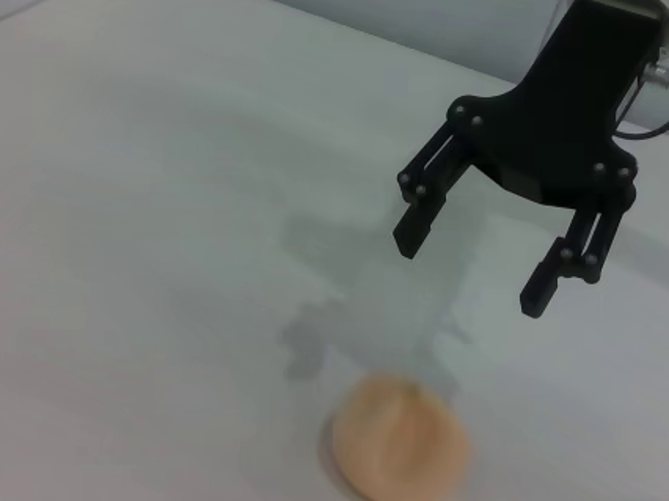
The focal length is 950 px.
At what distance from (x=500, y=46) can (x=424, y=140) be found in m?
0.208

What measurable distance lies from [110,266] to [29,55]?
0.849 ft

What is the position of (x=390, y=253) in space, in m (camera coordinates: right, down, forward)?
(0.036, 0.002, 0.610)

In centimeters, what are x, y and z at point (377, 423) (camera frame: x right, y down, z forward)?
(2.1, 8.4, 46.6)

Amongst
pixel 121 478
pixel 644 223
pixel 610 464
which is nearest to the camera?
pixel 121 478

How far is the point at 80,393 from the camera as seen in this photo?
43.9 cm

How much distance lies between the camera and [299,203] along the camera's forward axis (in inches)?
24.85

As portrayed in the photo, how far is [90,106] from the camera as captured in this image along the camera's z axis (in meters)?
0.666

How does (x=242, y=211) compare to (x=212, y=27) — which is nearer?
(x=242, y=211)

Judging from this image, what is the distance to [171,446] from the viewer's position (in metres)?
0.428

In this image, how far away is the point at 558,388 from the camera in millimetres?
539

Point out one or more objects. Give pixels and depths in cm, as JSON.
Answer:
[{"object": "pastry", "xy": [398, 442], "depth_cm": 45.8}]

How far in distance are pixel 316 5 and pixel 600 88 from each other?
57.2cm

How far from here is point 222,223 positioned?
0.586 metres

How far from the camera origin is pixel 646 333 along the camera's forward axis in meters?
0.612

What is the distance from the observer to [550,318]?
1.962ft

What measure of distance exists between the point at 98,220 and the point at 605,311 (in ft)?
1.060

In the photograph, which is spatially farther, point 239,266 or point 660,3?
point 239,266
